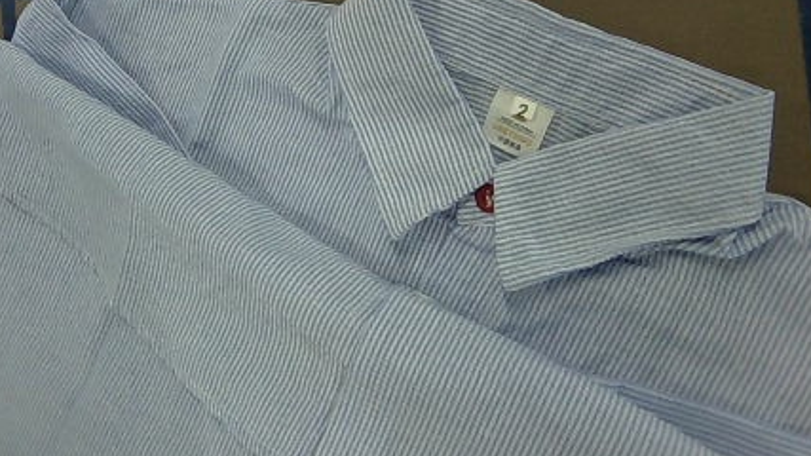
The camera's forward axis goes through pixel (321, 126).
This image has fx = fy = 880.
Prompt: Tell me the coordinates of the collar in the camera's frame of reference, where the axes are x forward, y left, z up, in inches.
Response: (13.3, -5.0, -0.5)

